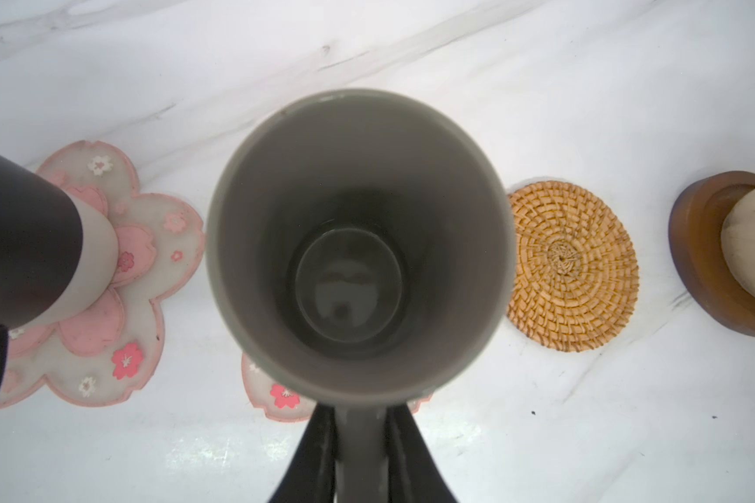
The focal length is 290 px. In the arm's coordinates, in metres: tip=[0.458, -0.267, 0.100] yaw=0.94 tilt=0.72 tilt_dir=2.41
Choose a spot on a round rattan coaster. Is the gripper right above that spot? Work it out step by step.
Round rattan coaster: pixel (570, 267)
Where the gripper would land: (362, 400)
Offset right in the picture ≈ 0.145 m
Offset up in the picture ≈ 0.053 m
Picture right, in the arm's axes = (cos(yaw), sin(yaw)) = (cos(0.94), sin(0.94)) = (0.590, 0.808)
Picture up, in the arm's axes = (-sin(yaw), cos(yaw)) = (-0.808, 0.590)
Move = offset right * picture right + offset up * picture up = 0.145 * (0.590, 0.808) + 0.053 * (-0.808, 0.590) = (0.043, 0.148) m
Target = tip + move = (0.458, -0.267) + (0.043, 0.148) = (0.501, -0.119) m
Distance to move = sqrt(0.043^2 + 0.148^2) = 0.154 m
Lined up (within 0.02 m)? 0.154 >= 0.02, so no
